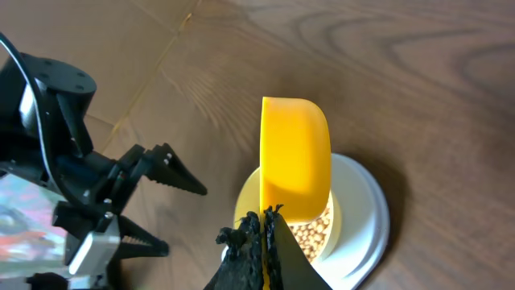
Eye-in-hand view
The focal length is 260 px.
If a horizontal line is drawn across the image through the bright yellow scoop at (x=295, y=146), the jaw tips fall below it.
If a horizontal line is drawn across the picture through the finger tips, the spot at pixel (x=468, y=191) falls above it.
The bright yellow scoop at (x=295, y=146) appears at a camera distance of 11.6 cm.
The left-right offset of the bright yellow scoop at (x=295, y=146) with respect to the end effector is 1.8 cm right.
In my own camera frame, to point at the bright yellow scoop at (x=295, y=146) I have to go up.
